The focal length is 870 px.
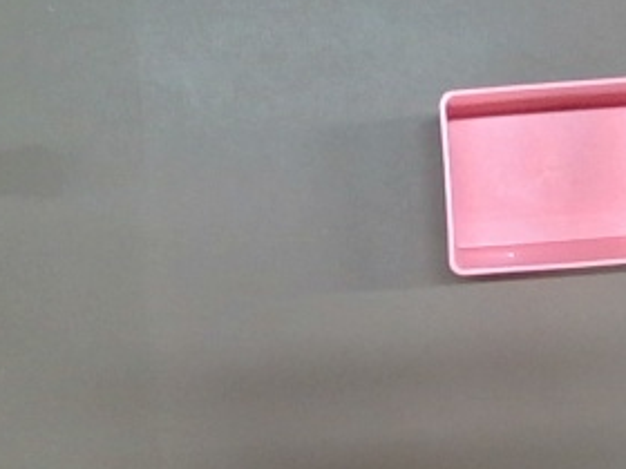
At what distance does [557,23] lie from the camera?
0.57 metres

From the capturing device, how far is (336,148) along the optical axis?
0.58m

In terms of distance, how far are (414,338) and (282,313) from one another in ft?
0.30

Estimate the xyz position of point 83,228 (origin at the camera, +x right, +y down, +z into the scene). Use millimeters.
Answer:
(-156, -3, 600)

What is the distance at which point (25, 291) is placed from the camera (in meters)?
0.61

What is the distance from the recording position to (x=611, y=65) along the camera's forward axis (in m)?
0.57

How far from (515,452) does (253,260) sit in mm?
226

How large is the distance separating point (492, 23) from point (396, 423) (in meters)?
0.28

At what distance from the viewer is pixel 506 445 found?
0.59m

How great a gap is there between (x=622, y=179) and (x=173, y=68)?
30.8 cm

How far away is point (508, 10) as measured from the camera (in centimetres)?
57.0

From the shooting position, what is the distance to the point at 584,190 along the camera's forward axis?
57.4 centimetres

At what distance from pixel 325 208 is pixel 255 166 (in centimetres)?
5.4

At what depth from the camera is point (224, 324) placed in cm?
59.8

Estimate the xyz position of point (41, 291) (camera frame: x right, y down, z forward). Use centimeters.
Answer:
(-18.7, 4.0, 60.5)

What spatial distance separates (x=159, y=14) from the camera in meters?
0.59

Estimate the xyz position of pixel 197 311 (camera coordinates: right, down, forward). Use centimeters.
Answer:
(-7.9, 5.4, 59.9)

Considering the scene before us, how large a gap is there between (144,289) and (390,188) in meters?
0.18
